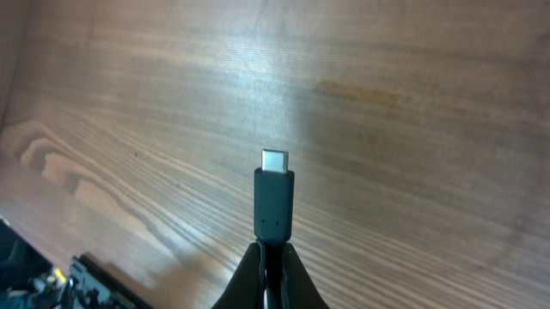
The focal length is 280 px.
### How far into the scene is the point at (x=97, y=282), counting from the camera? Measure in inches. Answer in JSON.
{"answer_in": 16.6}

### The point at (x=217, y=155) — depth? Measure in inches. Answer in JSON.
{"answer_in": 14.5}

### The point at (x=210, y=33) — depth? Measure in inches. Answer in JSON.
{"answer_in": 15.4}

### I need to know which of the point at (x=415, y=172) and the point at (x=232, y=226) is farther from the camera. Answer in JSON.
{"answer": "point at (x=232, y=226)"}

